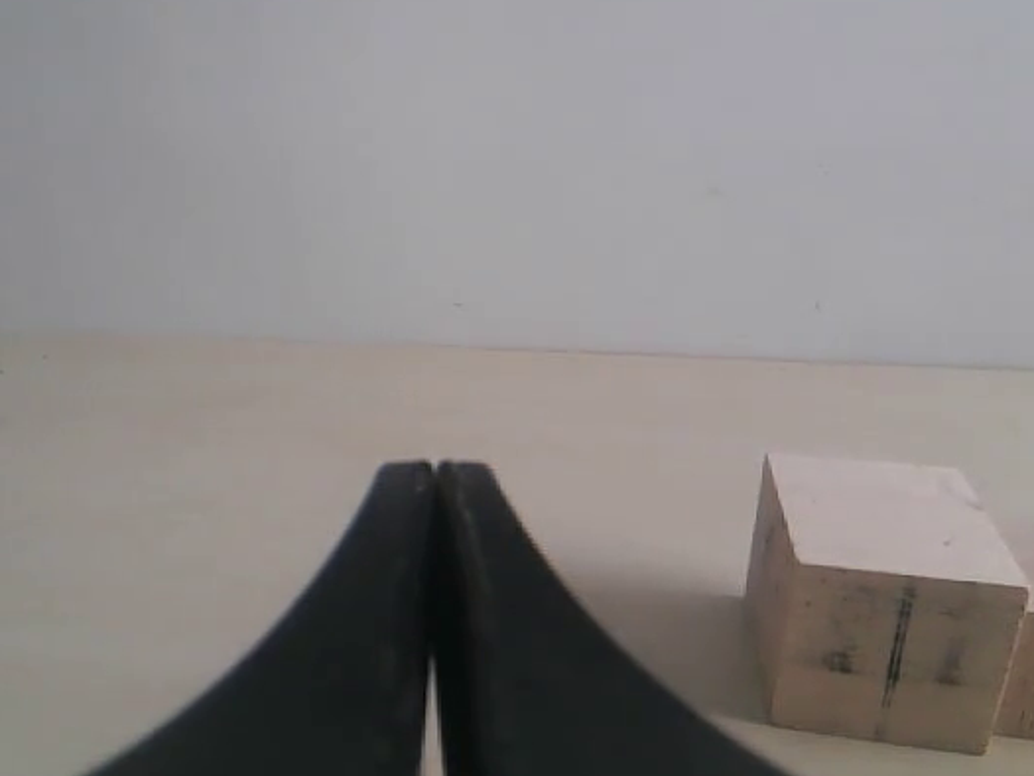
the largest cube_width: 11 centimetres.
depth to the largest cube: 36 centimetres.
